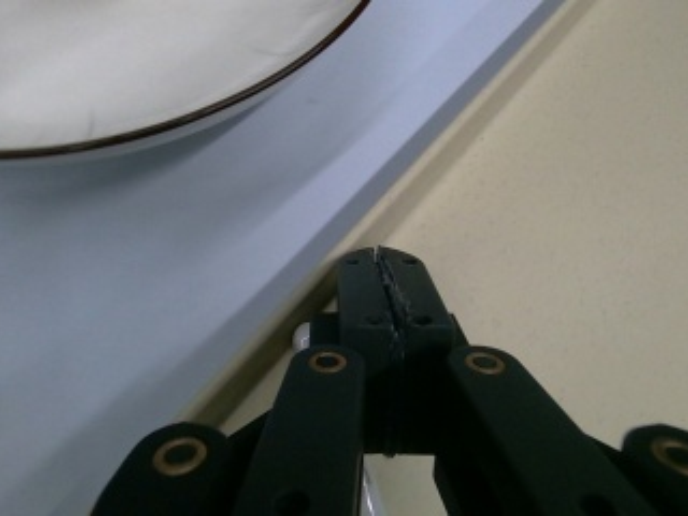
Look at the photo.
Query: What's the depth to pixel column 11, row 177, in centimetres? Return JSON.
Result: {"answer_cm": 11.2}
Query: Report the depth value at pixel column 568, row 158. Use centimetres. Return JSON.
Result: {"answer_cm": 14.5}
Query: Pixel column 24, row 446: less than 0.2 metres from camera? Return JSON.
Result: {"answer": true}
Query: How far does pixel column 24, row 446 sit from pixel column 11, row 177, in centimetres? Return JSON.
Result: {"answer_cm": 6.4}
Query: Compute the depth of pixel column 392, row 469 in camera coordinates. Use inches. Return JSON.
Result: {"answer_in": 3.8}
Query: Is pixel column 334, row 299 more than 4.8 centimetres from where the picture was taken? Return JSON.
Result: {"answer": true}
